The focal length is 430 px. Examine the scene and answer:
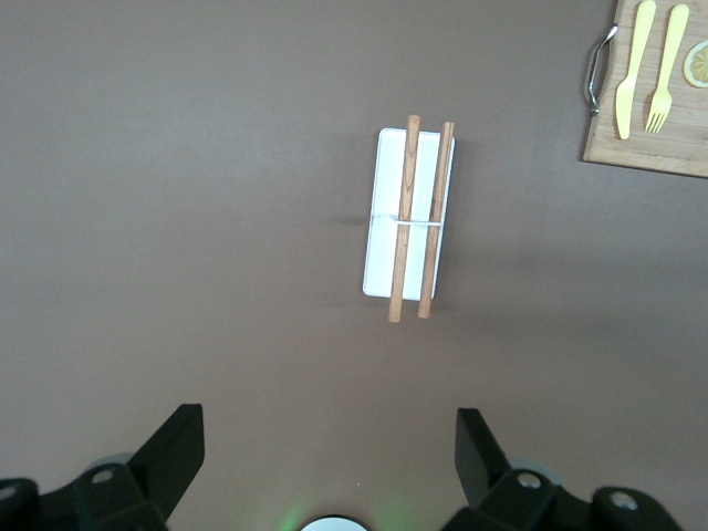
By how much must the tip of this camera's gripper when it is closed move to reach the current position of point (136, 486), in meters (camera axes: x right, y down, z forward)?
(-0.043, -0.010, -0.061)

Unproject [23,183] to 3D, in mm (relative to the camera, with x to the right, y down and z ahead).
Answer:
(-486, -127, 619)

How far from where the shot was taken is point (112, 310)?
0.65 meters

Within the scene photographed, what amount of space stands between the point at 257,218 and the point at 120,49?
0.29m

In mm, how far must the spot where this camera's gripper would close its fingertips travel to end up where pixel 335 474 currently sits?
602

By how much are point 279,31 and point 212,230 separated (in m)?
0.29

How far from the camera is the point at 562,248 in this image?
0.63 m

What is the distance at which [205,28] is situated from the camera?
58.1cm

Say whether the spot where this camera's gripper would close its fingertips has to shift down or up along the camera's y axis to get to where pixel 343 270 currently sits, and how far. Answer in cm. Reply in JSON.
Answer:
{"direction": "up", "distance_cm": 6.2}

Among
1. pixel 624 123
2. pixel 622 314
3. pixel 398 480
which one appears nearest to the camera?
pixel 624 123

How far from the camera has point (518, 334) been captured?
65.6 cm

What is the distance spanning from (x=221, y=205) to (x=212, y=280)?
0.11 meters

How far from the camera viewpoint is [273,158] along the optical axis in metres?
0.61

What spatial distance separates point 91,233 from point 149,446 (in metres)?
0.62

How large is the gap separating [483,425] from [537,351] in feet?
1.91

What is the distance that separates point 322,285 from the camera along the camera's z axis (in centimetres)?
64.5

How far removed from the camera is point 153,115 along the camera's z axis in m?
0.60

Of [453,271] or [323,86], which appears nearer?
[323,86]

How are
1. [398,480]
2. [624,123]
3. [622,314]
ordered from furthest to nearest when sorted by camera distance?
1. [398,480]
2. [622,314]
3. [624,123]

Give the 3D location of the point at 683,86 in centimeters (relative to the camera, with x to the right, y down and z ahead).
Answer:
(44.0, -24.8, 57.5)

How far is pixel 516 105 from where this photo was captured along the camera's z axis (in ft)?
1.96

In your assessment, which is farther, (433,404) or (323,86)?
(433,404)

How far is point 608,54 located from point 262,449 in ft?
2.54

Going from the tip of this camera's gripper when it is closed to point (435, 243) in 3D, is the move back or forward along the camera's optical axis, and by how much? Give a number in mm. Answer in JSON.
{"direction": "forward", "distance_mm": 366}

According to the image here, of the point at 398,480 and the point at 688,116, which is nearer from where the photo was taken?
the point at 688,116

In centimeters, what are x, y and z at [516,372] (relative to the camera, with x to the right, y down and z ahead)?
(24.7, 15.9, 66.7)

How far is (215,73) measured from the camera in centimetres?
59.1
